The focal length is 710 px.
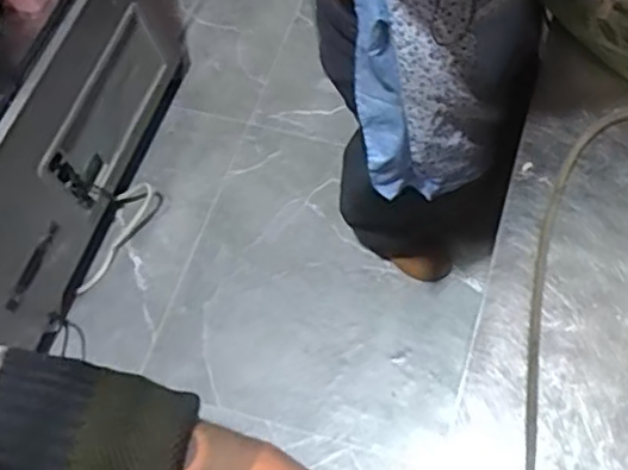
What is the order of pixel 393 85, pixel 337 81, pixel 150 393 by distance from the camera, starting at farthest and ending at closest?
pixel 337 81
pixel 393 85
pixel 150 393

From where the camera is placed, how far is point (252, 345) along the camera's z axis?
151.7 centimetres

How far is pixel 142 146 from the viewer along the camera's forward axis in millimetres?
1667

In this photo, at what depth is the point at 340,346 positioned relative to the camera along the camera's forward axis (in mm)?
1494

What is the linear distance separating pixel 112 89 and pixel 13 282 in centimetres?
43.6

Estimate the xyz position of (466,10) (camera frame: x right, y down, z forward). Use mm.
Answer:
(159, -238, 719)

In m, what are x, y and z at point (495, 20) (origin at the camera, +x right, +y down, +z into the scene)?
(0.210, -0.250, 0.792)

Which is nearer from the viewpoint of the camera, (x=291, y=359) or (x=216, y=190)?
(x=291, y=359)

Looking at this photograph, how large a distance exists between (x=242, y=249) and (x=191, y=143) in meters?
0.295

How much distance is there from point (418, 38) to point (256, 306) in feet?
2.972

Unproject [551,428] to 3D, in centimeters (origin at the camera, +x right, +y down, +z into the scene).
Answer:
(21.9, 17.9, 65.1)

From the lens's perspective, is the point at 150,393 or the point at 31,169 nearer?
the point at 150,393

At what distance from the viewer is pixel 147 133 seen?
66.38 inches

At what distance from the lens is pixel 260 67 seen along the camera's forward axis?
1.815 m

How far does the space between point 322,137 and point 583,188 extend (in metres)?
1.017

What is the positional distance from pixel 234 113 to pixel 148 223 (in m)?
0.355

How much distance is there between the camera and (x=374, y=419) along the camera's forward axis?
1.424m

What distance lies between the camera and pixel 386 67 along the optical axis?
797mm

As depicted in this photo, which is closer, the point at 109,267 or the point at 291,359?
the point at 291,359

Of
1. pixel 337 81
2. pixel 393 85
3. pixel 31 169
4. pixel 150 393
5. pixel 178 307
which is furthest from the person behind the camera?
pixel 178 307

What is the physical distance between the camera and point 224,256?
5.301 feet

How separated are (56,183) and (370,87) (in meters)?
0.832

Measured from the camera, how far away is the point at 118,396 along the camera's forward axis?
18.06 inches
